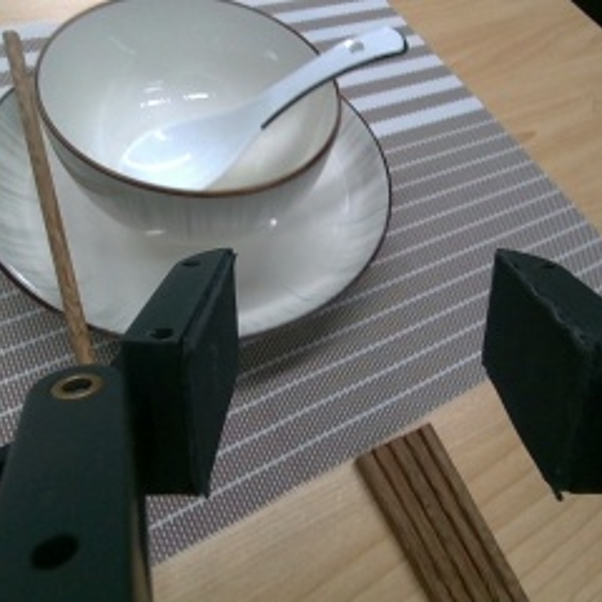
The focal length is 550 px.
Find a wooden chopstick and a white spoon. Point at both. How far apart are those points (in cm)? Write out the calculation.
Wooden chopstick: at (445, 535), depth ≈ 20.7 cm
White spoon: at (181, 156), depth ≈ 23.8 cm
Offset in the image plane ≈ 18.7 cm
Depth offset = 23.8 − 20.7 = 3.1 cm
Total distance = √(offset in the image plane² + depth offset²) = √(18.7² + 3.1²) = 19.0 cm
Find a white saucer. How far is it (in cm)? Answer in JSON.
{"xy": [304, 257], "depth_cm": 25.5}
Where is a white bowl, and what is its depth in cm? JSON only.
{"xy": [149, 63], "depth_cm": 24.2}
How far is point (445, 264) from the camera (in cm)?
28.1
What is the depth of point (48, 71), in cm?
20.4
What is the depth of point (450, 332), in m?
0.260
